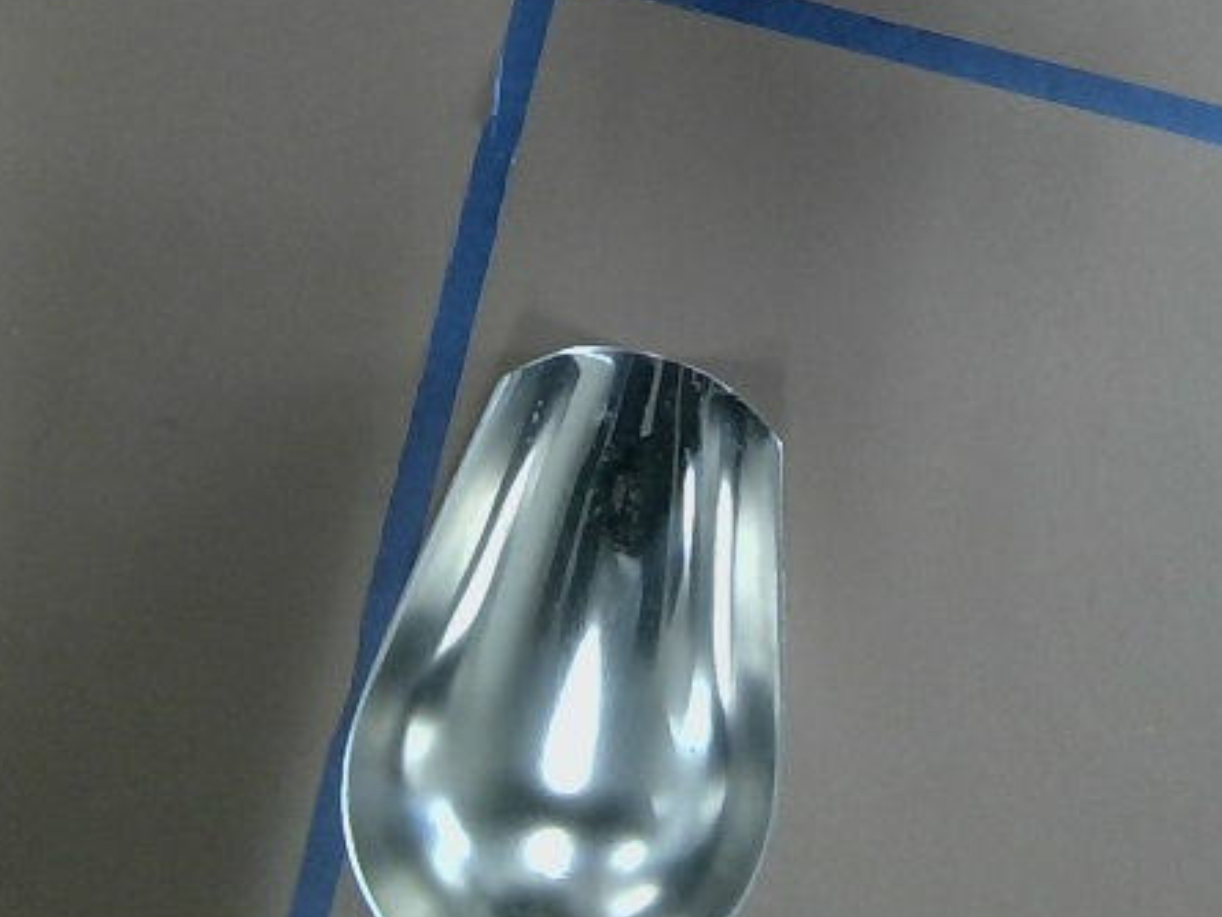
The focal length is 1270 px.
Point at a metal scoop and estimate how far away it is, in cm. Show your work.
Position in the image: (561, 759)
Opposite edges: (378, 658), (779, 662)
Size in pixels = √((779 − 378)² + (662 − 658)²) = 401 px
Physical size ≈ 9.6 cm
Distance from the camera = focal length × physical size ÷ size in pixels = 1270 × 9.6 ÷ 401 = 30.4 cm
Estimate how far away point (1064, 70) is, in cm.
33.2
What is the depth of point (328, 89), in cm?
31.9
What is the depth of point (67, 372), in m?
0.315
